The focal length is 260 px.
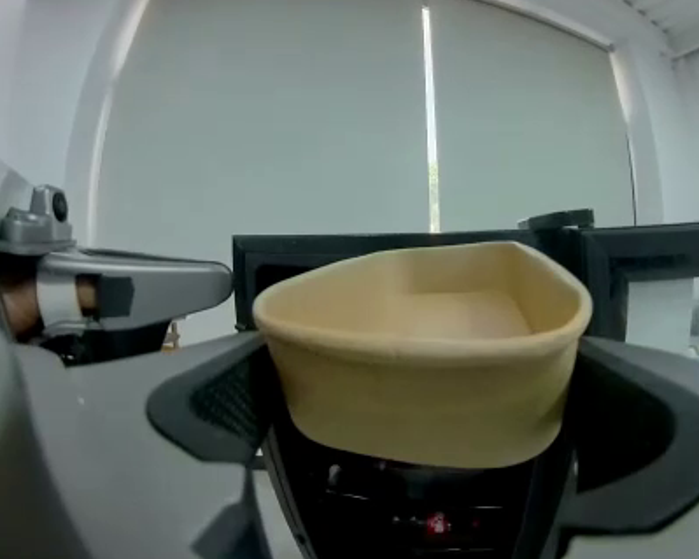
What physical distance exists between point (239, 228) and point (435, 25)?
1.540 m

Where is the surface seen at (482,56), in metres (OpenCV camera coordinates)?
(0.726, -1.275, 1.043)

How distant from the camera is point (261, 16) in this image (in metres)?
0.988

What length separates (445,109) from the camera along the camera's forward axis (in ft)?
3.654

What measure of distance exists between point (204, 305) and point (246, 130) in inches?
49.25

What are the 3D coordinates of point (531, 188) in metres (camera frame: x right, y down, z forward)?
(1.031, -0.486, 1.209)

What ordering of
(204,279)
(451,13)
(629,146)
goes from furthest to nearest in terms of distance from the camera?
1. (629,146)
2. (451,13)
3. (204,279)

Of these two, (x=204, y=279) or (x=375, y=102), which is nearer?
(x=204, y=279)

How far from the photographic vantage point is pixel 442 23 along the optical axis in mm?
999

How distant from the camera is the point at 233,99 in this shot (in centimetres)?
108.6

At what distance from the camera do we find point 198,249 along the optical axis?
122.2 centimetres

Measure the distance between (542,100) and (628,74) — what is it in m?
1.114

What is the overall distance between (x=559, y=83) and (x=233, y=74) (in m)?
2.024

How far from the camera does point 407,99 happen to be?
110.1cm

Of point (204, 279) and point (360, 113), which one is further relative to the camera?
point (360, 113)

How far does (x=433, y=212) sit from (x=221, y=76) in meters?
1.281

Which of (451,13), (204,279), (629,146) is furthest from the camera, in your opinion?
(629,146)

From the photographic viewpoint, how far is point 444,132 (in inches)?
44.84

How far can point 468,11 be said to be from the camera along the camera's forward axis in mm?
972

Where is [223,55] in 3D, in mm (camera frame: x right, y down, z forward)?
(-721, -1069, 1034)

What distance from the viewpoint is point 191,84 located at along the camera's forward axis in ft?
3.489

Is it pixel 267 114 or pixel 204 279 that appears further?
pixel 267 114

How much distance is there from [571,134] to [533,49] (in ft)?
2.134
